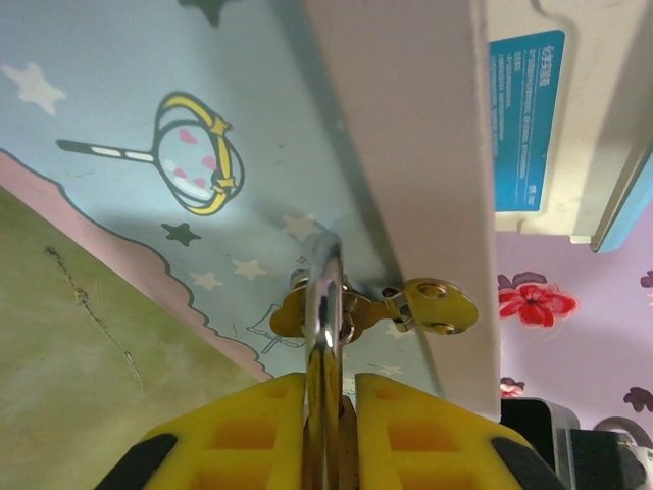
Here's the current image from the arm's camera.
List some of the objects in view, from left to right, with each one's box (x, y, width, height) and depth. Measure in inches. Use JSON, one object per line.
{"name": "gold metal latch", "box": [270, 271, 209, 72], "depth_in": 3.2}
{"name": "black and silver object", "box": [501, 398, 152, 92], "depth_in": 6.0}

